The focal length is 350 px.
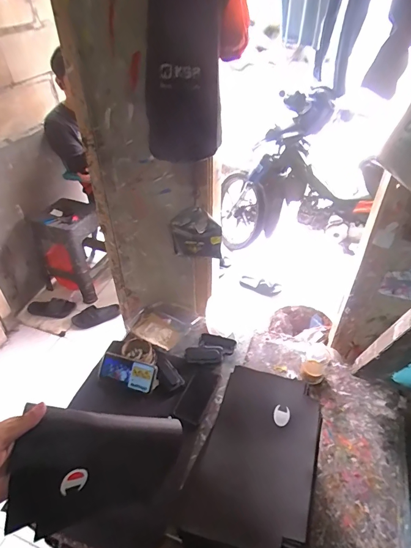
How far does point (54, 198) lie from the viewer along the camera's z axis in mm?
1934

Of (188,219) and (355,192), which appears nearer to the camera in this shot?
(188,219)

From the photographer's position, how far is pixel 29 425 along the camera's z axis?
38.9cm

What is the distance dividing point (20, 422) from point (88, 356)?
4.975 ft

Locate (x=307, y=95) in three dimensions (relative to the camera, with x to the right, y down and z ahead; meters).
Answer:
(0.451, -0.789, 1.561)

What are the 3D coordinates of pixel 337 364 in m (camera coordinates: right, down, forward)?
(0.376, 0.256, 1.001)

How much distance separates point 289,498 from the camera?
59.8 centimetres

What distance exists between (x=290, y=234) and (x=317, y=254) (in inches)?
7.89

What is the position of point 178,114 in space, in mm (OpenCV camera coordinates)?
(-53, -314, 692)

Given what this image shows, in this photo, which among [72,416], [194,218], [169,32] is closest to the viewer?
[72,416]

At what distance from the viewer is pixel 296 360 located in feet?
3.353

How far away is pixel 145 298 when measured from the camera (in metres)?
1.209

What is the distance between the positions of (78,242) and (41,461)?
157.9 cm

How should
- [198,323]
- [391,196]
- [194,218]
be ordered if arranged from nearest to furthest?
[391,196] < [194,218] < [198,323]

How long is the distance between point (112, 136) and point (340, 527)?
1021 mm

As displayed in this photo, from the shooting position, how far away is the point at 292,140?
183.1 cm

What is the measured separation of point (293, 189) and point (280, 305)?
0.742m

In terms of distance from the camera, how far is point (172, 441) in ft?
1.537

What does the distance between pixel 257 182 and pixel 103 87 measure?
1.361 m

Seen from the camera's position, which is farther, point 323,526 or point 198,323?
point 198,323

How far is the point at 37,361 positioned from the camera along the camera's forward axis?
175.8cm

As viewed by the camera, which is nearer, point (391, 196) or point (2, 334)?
point (391, 196)

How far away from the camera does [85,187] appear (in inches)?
82.58
